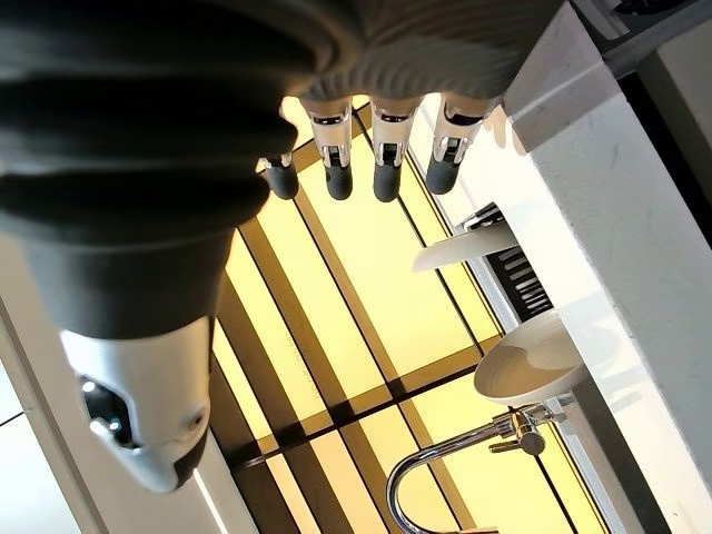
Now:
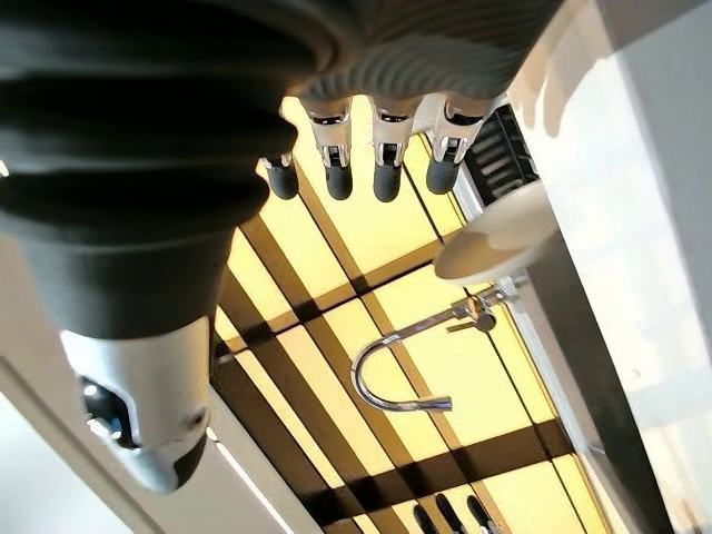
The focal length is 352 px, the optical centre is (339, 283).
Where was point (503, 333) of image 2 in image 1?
[554, 457]
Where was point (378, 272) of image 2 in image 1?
[415, 375]
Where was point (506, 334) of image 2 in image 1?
[557, 459]
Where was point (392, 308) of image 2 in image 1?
[431, 420]
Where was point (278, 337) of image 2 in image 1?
[311, 442]
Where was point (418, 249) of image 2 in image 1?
[455, 354]
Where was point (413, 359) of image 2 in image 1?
[454, 480]
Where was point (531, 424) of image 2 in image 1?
out of view
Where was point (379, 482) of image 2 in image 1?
out of view
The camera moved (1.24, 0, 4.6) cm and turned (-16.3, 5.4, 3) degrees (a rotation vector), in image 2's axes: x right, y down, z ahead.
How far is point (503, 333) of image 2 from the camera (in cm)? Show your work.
Match in image 1: (554, 457)
Lens distortion: small
With the camera's turn undone = (554, 457) rotated by (16.3, -5.4, -3) degrees = (500, 331)
Shift in x = 500 − 503 = -3 px, too small to triangulate
Depth by eye ≈ 76.8 cm
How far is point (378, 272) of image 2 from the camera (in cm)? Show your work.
Match in image 1: (415, 375)
Lens distortion: small
With the camera's turn undone = (415, 375) rotated by (16.3, -5.4, -3) degrees = (381, 269)
Shift in x = 381 − 378 = 3 px, too small to triangulate
Depth by eye ≈ 77.3 cm
